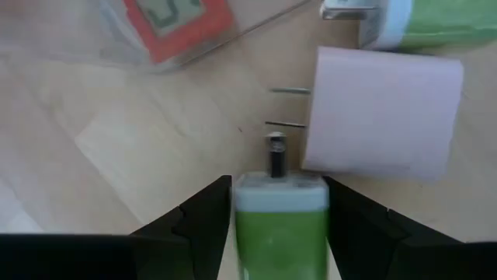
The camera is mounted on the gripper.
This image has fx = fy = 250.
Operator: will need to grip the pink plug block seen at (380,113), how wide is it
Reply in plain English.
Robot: The pink plug block seen at (380,113) has a width of 1.7 inches.
